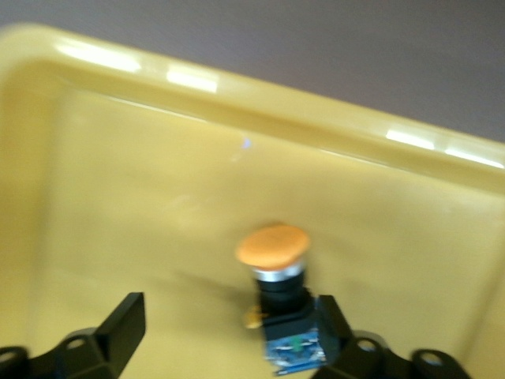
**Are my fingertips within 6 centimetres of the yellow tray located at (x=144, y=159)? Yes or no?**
no

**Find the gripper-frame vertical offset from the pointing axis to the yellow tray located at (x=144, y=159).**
up: 7.6 centimetres

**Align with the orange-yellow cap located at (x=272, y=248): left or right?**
right

